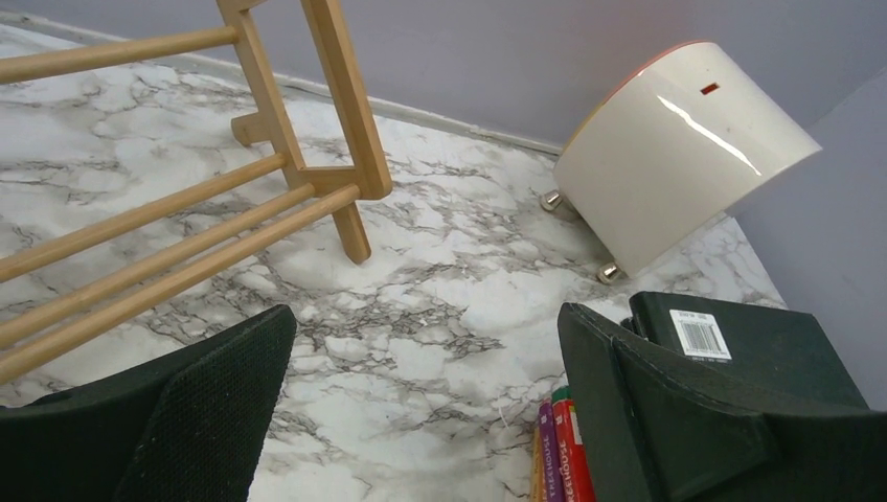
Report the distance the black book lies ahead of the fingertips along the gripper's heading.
around 6.2 cm

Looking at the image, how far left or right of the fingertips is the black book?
right 21.5 cm

